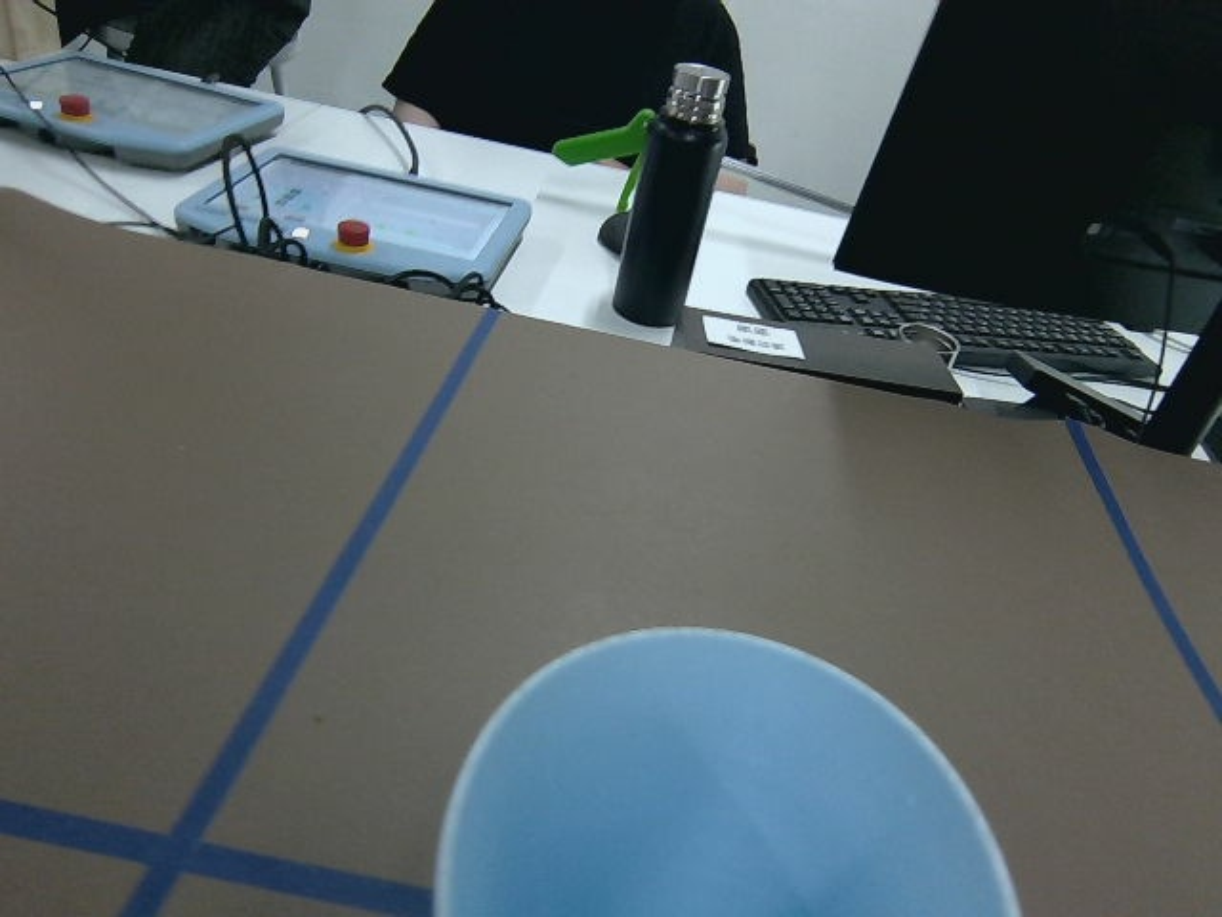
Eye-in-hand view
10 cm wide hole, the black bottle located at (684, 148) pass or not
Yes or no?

Yes

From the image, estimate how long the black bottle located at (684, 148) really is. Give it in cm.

23.0 cm

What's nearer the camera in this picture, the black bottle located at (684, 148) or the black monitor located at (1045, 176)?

The black monitor

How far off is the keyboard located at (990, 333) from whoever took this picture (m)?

0.924 m

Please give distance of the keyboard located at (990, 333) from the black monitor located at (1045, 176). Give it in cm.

31.6 cm

